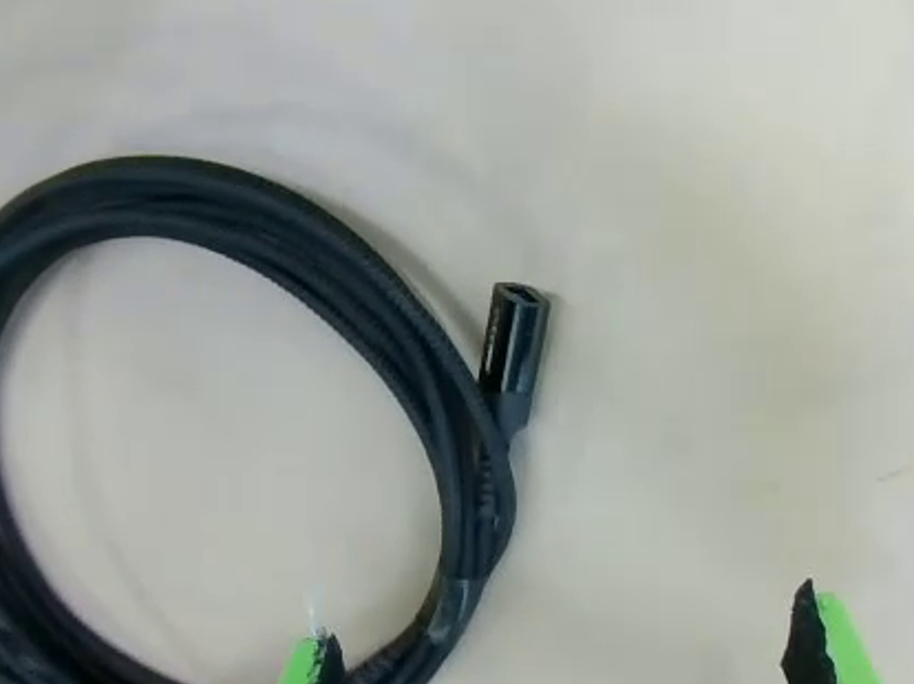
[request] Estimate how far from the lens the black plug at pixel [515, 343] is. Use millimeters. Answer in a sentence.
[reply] The distance between the lens and the black plug at pixel [515, 343] is 176 millimeters.
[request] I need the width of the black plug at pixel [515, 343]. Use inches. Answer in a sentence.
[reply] Edge to edge, the black plug at pixel [515, 343] spans 0.5 inches.
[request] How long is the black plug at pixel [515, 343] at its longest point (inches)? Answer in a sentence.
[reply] At full length, the black plug at pixel [515, 343] measures close to 1.3 inches.
